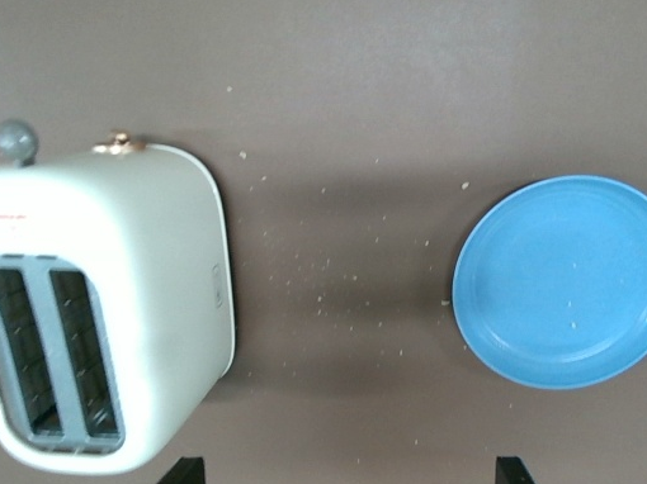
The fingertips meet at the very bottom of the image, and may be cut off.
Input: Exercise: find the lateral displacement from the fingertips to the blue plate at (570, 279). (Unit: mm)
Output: Right: 179 mm.
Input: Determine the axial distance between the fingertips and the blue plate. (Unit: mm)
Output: 285 mm.
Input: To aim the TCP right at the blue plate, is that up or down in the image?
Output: Up.
